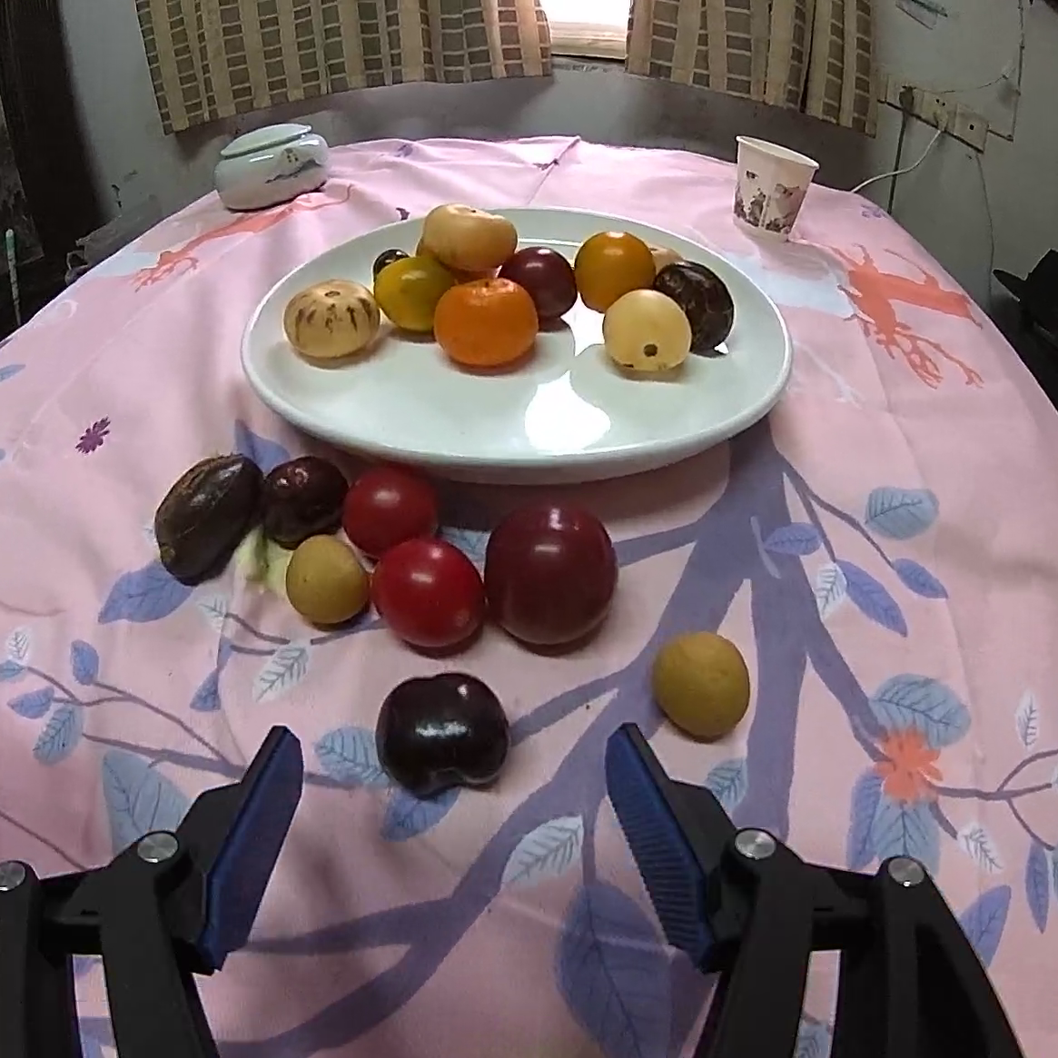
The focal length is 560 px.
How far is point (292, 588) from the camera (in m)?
0.17
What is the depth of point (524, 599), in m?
0.15
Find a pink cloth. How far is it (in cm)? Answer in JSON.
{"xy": [447, 981], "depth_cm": 11.1}
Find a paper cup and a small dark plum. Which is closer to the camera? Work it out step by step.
Paper cup: at (775, 177), depth ≈ 29.4 cm
Small dark plum: at (442, 730), depth ≈ 13.0 cm
Comparison: 13.0 < 29.4
Closer: small dark plum
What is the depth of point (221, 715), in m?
0.15
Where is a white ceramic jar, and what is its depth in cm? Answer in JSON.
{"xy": [271, 164], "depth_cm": 44.4}
